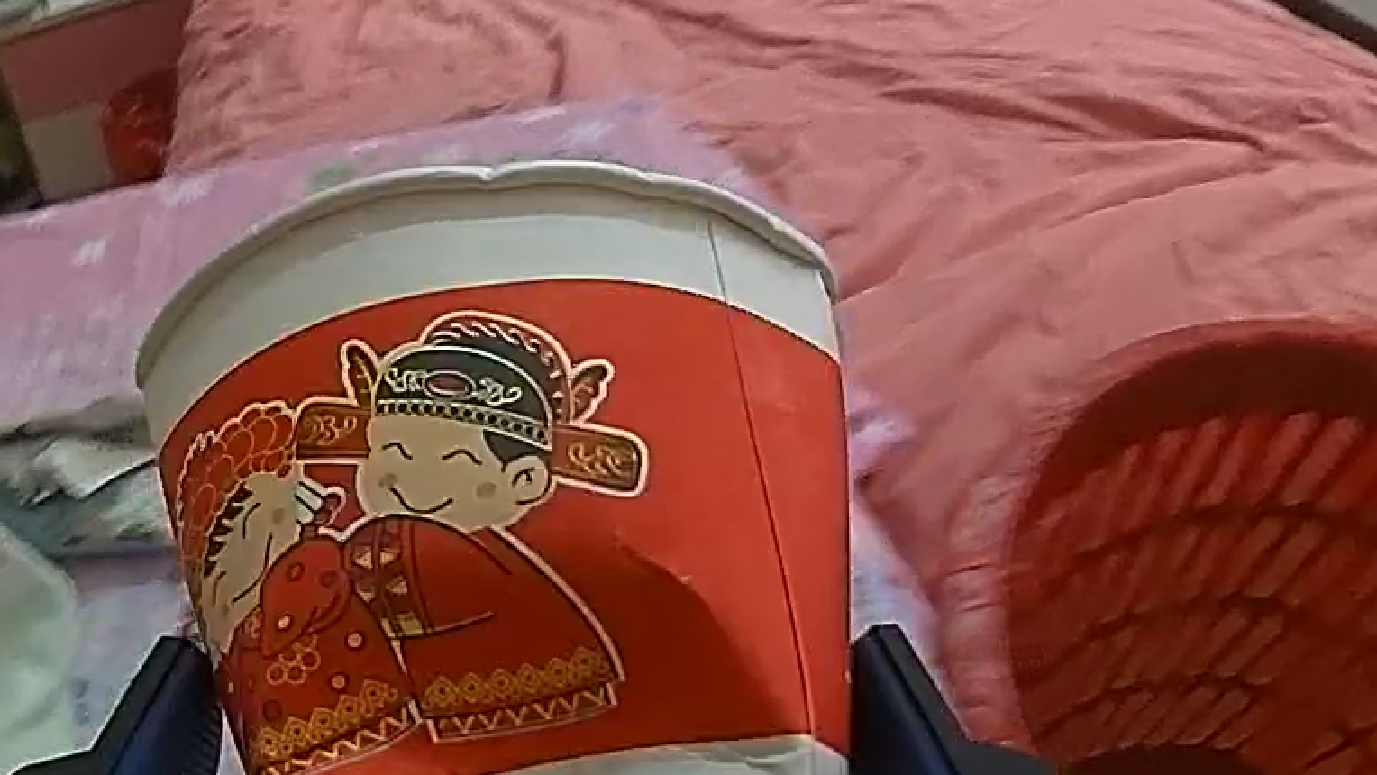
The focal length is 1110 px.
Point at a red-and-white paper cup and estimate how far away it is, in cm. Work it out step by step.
Position in the image: (501, 446)
Endpoints: (194, 599), (848, 528)
Size in the image = sqrt((848 - 194)^2 + (599 - 528)^2) = 658 px
Real size ≈ 6.7 cm
Distance from the camera = focal length * real size / size in the image = 1110 * 6.7 / 658 = 11.3 cm
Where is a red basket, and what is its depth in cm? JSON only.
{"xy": [1352, 626], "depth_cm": 34.2}
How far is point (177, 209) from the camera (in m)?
0.459
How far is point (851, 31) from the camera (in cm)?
118.8
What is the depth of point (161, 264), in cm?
42.2
